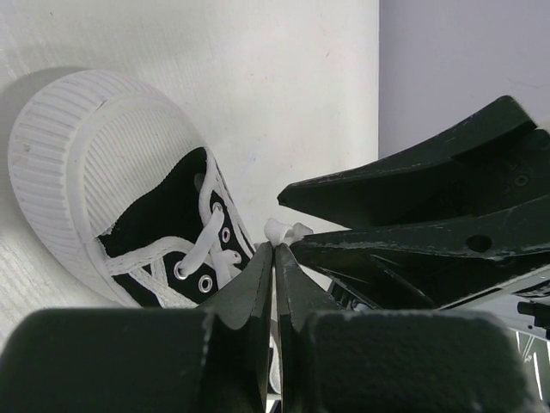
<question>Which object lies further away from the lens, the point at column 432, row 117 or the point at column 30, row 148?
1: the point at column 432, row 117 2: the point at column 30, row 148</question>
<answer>1: the point at column 432, row 117</answer>
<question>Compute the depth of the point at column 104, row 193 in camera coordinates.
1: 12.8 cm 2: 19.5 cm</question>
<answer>1: 12.8 cm</answer>
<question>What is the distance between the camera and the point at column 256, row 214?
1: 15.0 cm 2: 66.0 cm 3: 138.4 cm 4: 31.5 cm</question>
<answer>4: 31.5 cm</answer>
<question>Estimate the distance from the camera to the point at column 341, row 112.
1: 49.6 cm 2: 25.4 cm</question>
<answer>1: 49.6 cm</answer>
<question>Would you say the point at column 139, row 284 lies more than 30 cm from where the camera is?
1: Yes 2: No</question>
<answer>2: No</answer>
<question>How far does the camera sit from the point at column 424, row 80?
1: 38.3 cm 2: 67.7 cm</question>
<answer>2: 67.7 cm</answer>
